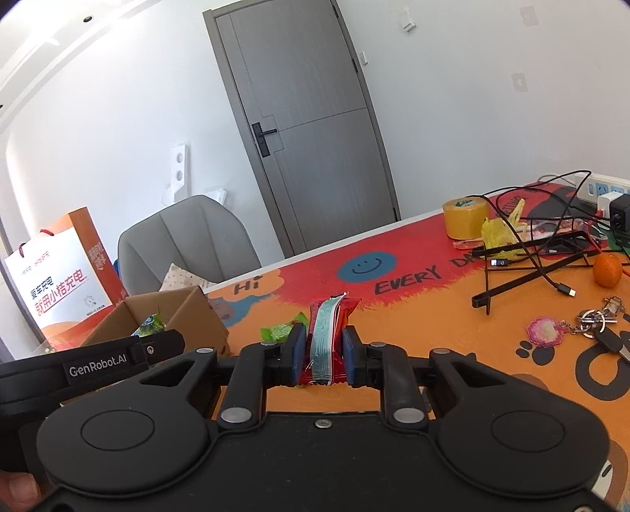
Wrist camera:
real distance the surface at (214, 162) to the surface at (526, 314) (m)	1.91
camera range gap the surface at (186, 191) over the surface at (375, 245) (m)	1.23
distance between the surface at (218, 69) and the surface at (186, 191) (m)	0.84
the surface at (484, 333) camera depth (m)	0.26
